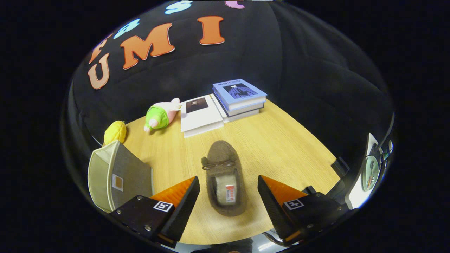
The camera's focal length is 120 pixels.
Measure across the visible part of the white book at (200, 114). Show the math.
Physical size ≈ 16.0 cm
Edge pixels: (180, 120), (217, 110)
Size in the image = √((217 - 180)² + (120 - 110)²) = 38 px
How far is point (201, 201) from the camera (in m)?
0.226
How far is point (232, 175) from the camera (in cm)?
22.1
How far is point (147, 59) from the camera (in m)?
0.428
